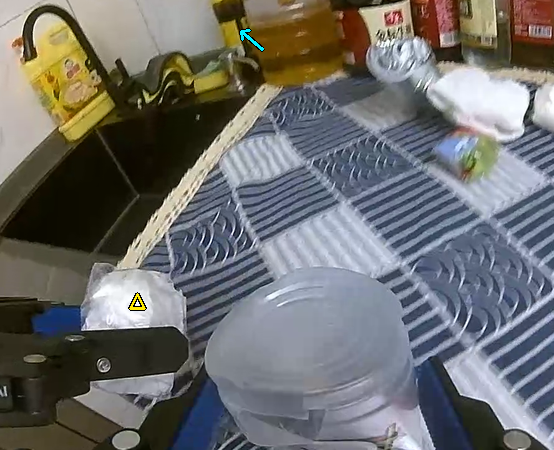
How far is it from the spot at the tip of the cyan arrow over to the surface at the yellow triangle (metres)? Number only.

0.492

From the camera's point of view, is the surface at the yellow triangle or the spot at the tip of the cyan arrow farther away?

spot at the tip of the cyan arrow

